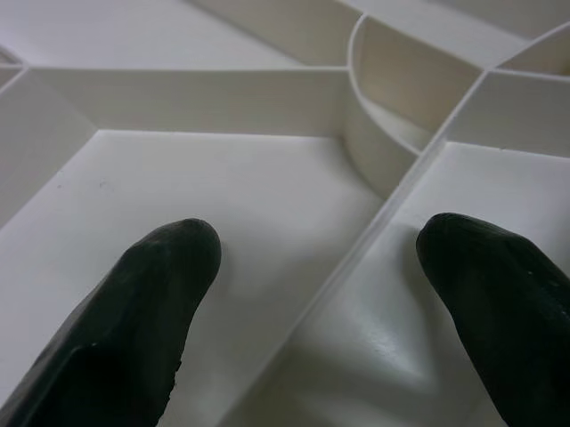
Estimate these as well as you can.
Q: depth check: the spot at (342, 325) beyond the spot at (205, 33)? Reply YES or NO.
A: NO
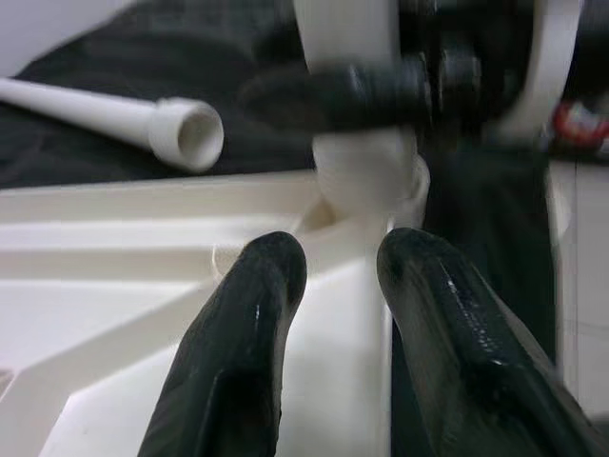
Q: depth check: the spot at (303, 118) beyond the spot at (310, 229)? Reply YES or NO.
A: NO
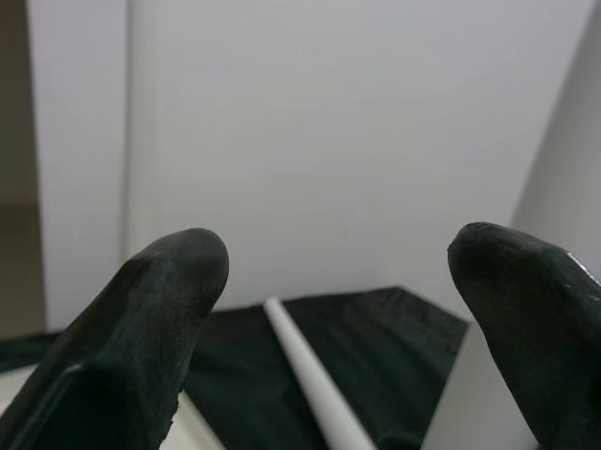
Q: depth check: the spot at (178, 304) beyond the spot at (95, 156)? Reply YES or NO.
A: NO
